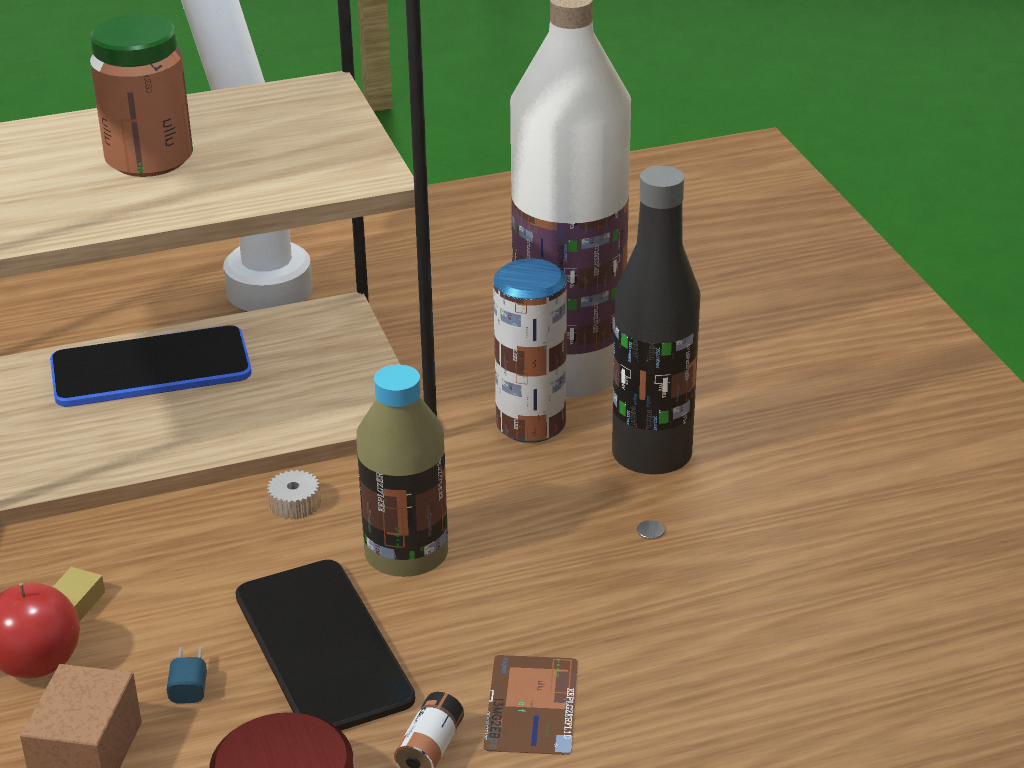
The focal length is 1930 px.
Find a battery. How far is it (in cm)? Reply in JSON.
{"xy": [430, 732], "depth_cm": 116.6}
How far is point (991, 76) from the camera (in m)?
3.839
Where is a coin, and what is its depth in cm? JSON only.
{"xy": [650, 529], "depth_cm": 136.1}
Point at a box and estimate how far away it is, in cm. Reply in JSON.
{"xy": [83, 720], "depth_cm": 115.1}
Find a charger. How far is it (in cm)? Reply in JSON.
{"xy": [187, 678], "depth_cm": 121.6}
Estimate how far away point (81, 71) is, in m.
3.906
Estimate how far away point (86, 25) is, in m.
4.092
